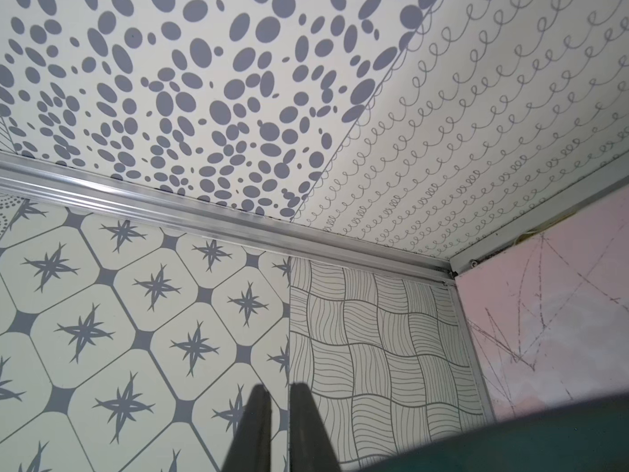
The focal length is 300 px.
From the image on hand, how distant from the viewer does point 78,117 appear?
0.912ft

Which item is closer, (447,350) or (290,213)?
(290,213)

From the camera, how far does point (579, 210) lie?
1.224 ft

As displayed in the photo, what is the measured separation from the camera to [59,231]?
0.319 metres

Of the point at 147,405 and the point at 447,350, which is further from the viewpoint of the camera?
the point at 447,350

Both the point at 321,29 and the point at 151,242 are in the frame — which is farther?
the point at 151,242

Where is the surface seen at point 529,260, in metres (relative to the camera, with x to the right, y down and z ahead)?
(0.256, 0.027, 0.399)

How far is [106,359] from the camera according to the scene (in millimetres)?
285

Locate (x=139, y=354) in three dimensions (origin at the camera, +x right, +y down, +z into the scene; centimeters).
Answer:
(-18.3, 11.6, 29.9)

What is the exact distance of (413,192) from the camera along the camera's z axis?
15.47 inches

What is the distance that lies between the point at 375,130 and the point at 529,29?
13.0cm

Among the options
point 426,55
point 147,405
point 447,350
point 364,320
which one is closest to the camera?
point 426,55

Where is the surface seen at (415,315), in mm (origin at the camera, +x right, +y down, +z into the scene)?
(153, 115, 496)

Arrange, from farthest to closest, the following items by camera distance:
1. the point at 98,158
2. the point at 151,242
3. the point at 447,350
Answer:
the point at 447,350, the point at 151,242, the point at 98,158

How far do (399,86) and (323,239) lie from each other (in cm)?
22.6

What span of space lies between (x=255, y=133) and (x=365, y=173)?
0.134m

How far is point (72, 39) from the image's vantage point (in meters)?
0.222

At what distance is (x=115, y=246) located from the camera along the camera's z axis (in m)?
0.340

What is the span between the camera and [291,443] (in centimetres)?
7.3

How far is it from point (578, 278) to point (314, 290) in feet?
0.949

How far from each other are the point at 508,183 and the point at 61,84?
1.590ft

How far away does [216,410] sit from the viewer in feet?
1.014

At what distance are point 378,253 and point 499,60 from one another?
0.278 metres
